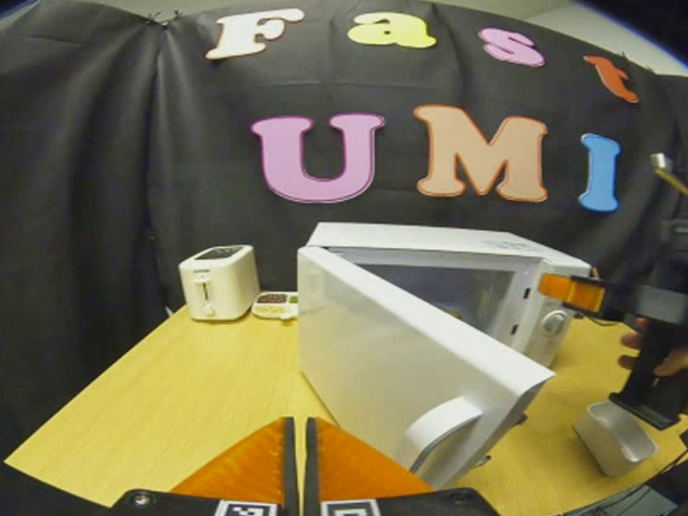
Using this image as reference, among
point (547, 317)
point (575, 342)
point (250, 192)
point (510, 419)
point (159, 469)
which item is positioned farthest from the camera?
point (250, 192)

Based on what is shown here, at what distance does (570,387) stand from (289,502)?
58.2 centimetres

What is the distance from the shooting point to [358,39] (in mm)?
698

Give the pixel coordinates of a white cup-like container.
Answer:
(610, 436)

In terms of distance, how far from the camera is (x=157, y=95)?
72.0 cm

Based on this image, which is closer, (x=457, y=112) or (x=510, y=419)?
(x=510, y=419)

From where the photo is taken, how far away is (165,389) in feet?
1.355

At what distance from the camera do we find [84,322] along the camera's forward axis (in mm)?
614

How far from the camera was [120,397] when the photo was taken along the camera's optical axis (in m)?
0.370

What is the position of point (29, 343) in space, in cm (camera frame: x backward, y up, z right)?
(-45.2, -17.3, -62.0)

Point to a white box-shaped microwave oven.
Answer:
[460,276]

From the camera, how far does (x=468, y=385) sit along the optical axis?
6.98 inches

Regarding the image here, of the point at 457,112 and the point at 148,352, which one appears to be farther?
the point at 457,112

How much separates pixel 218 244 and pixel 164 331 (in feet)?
1.083

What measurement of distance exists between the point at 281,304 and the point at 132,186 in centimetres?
50.7

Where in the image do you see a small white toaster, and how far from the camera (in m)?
[218, 283], 0.636 m

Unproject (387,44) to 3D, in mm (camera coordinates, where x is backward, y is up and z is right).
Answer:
(-702, 605, 128)

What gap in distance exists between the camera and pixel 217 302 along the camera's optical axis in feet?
2.138

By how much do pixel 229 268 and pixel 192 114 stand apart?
18.87 inches

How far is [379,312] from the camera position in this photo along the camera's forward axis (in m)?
0.265

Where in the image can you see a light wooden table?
(170, 411)
